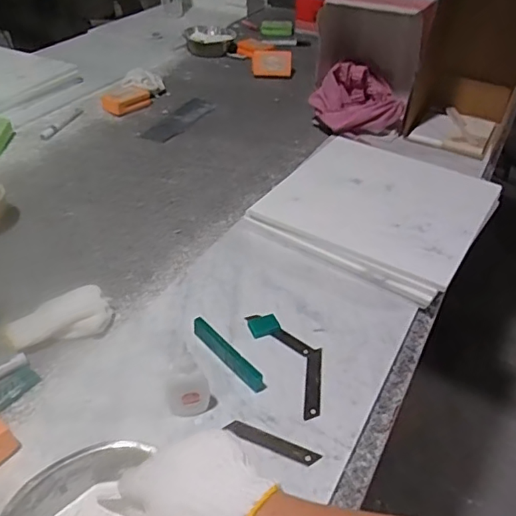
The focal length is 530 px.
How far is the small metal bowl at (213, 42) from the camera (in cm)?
144.8
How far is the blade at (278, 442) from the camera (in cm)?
53.9
